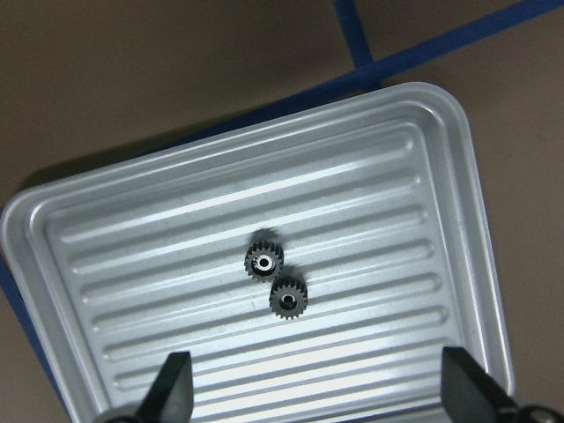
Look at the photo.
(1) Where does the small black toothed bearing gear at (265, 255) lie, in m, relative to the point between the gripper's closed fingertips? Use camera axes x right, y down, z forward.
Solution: [-0.022, -0.035, 0.060]
